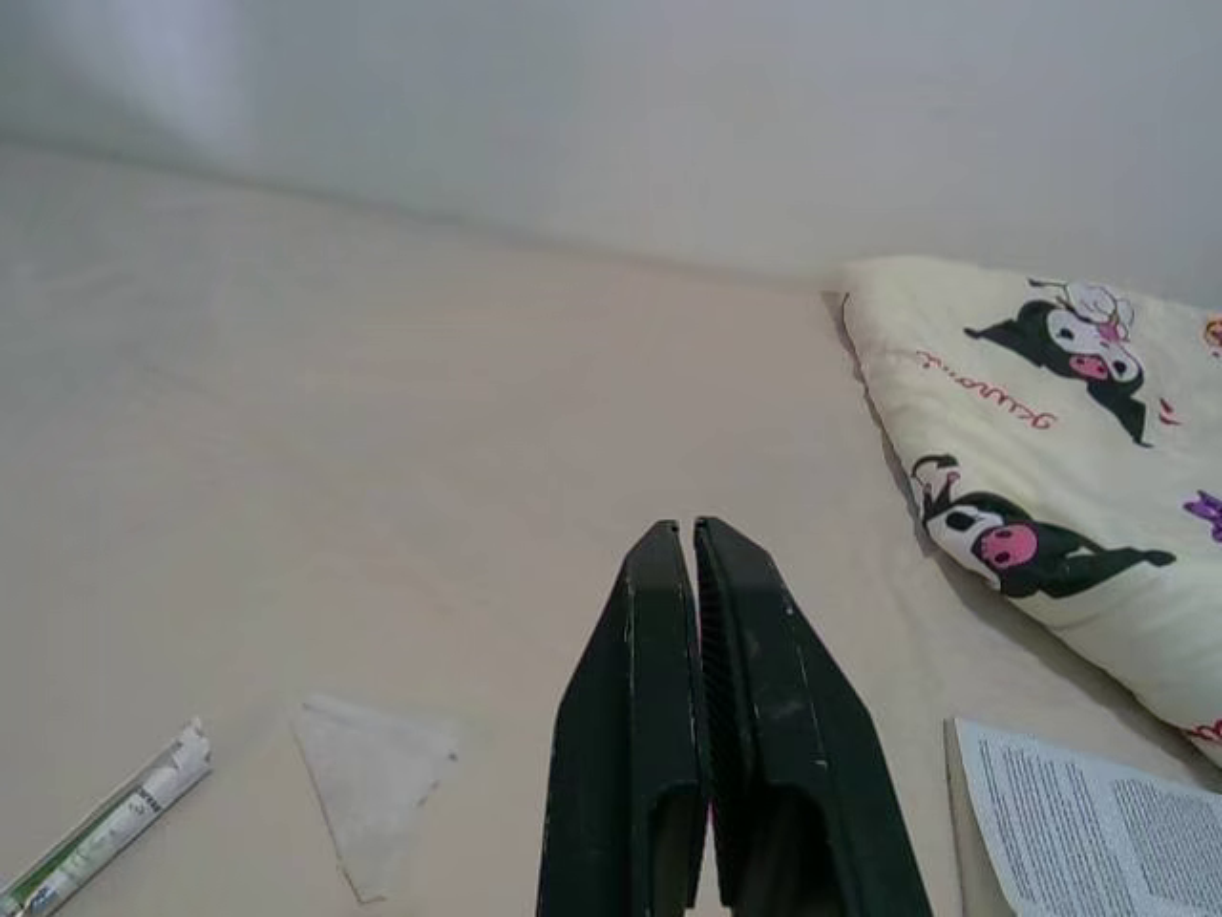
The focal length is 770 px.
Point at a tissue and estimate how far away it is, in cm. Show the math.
Pixel: (373, 784)
Edges: (343, 872), (381, 710)
Span in the image = sqrt((381 - 343)**2 + (872 - 710)**2) = 166 px
Physical span ~ 9.2 cm
Depth = focal length * physical span / span in the image = 770 * 9.2 / 166 = 42.7 cm
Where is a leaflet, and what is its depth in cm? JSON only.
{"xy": [1089, 824], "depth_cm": 47.8}
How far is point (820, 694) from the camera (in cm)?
7.6
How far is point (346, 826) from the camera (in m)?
0.42
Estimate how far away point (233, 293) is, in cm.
82.4
